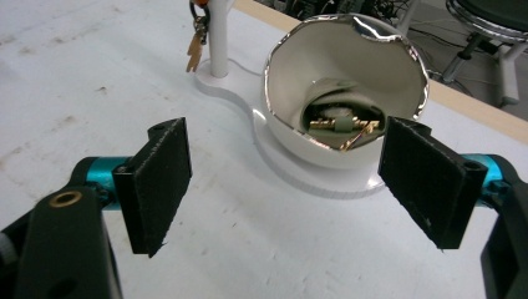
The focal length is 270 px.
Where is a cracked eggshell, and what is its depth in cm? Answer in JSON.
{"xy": [293, 87], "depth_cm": 26.9}
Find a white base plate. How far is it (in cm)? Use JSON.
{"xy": [323, 183], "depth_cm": 24.4}
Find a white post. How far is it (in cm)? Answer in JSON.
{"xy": [217, 37], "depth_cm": 28.2}
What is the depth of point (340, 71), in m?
0.263
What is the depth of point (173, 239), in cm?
21.7
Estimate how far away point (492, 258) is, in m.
0.065
